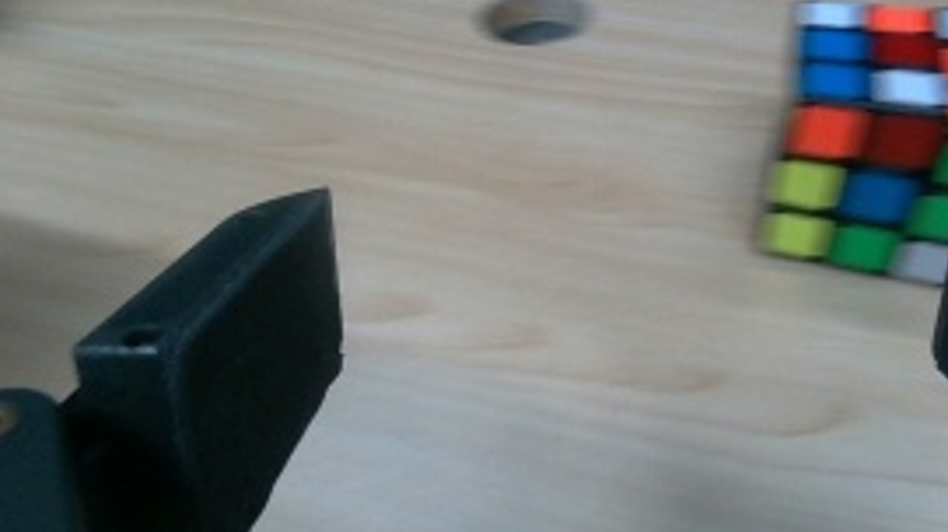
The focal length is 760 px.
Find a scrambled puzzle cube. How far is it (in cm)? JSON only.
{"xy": [911, 124], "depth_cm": 18.2}
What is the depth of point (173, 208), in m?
0.256
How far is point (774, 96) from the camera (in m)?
0.286
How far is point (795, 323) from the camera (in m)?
0.208
